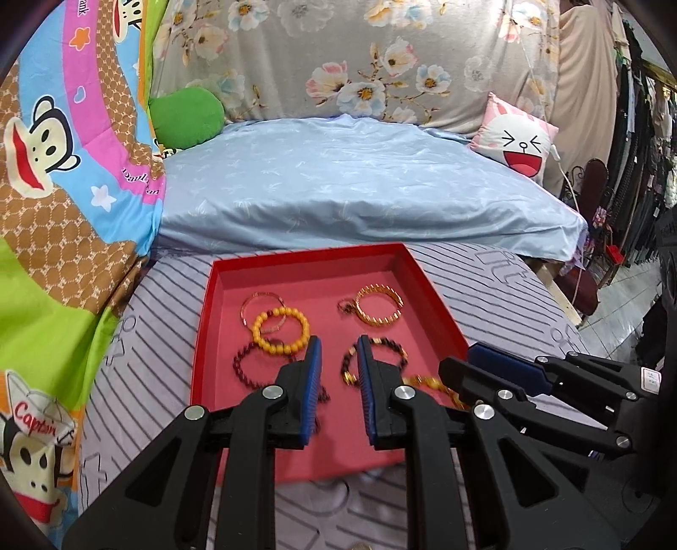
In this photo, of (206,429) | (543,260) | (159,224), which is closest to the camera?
(206,429)

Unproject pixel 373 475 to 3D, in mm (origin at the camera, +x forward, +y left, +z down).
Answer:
(165, -29, 163)

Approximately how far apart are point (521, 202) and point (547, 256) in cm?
15.8

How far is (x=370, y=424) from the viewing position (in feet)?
0.228

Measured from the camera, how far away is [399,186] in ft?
1.669

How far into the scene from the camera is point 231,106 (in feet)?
2.896

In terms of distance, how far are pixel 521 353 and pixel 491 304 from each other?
0.085 meters

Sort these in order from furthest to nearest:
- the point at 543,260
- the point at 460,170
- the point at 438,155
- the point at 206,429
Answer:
the point at 438,155 > the point at 460,170 > the point at 543,260 > the point at 206,429

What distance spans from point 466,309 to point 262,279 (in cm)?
26.3

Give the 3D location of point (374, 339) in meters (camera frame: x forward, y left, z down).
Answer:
(0.264, -0.037, 0.067)

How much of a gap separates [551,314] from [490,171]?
0.650m

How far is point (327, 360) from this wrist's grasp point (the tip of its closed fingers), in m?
0.129

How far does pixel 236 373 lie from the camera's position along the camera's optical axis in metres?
0.227

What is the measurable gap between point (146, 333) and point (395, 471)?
12.18 inches

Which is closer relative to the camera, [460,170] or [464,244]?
[464,244]

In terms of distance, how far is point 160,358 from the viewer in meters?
0.230

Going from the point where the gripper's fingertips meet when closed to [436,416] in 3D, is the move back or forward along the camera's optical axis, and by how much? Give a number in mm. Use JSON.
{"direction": "back", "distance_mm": 66}

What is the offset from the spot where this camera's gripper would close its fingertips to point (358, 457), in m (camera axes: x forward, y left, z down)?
(0.047, -0.017, 0.117)

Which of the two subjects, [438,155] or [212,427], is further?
[438,155]

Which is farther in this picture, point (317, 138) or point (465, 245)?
point (317, 138)

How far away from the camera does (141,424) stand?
6.62 inches

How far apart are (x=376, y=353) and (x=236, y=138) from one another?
0.891 m

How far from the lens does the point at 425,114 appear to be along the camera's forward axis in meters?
1.014

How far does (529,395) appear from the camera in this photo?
99 millimetres

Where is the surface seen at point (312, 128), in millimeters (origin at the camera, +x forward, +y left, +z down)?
(879, 98, -557)

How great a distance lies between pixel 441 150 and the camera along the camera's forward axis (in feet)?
2.747

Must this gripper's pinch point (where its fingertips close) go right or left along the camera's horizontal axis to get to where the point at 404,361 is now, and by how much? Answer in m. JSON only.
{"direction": "right", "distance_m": 0.066}
